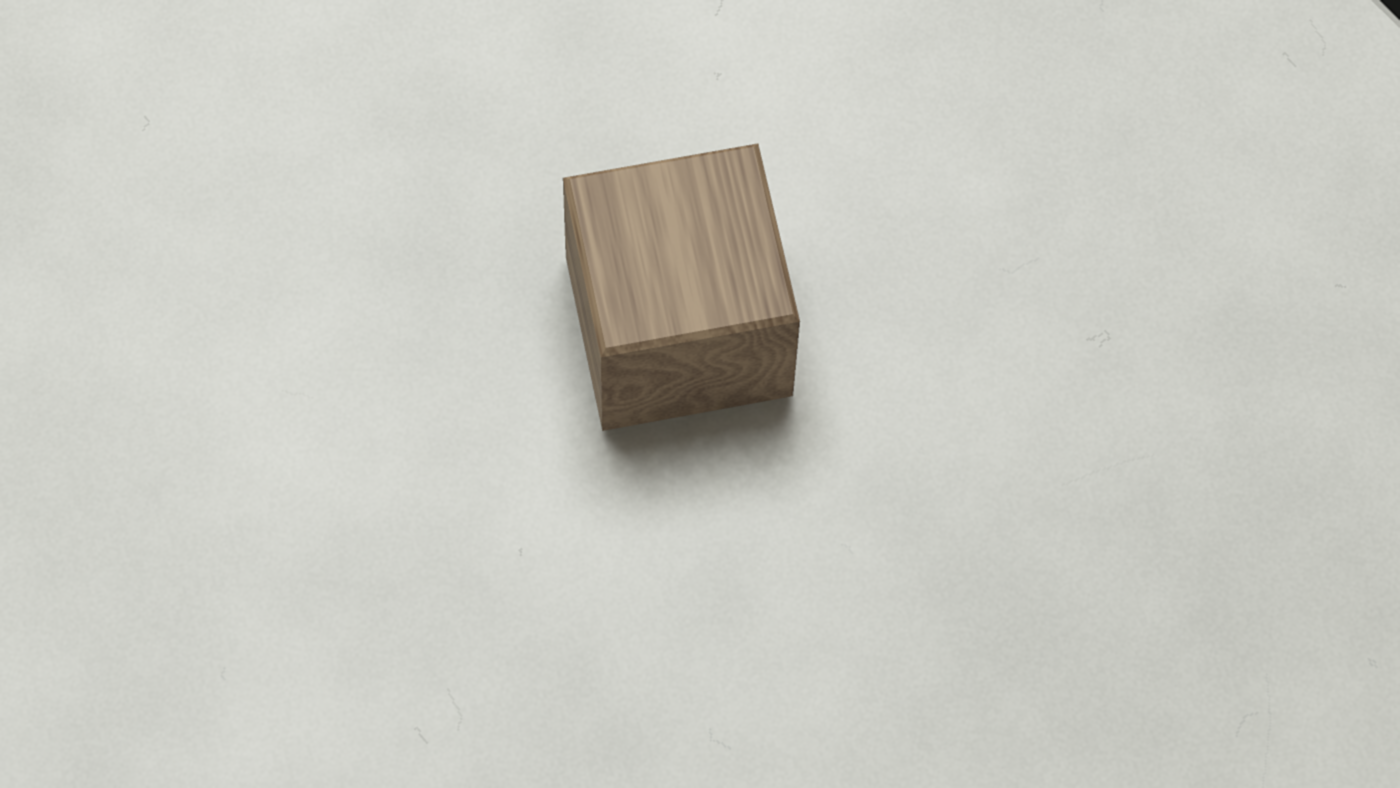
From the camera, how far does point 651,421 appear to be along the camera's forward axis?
60.3 cm

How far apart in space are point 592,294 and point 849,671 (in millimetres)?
68

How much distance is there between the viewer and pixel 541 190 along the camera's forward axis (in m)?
0.620

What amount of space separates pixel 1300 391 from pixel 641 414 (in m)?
0.101

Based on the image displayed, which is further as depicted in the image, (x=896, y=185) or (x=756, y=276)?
(x=896, y=185)

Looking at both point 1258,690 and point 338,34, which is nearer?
point 1258,690

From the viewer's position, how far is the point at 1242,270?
0.616m

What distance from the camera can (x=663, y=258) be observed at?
1.912 feet

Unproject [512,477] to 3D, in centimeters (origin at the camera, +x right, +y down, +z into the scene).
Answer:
(-2.8, 1.3, 60.1)

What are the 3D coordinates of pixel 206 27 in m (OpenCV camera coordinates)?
(-0.078, -0.058, 0.630)

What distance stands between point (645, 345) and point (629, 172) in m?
0.028

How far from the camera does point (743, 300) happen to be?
22.84 inches

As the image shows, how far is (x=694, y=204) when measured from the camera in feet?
1.923

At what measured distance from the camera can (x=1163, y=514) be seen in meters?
0.600

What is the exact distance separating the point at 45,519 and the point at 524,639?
7.4 centimetres

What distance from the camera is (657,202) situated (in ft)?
1.923
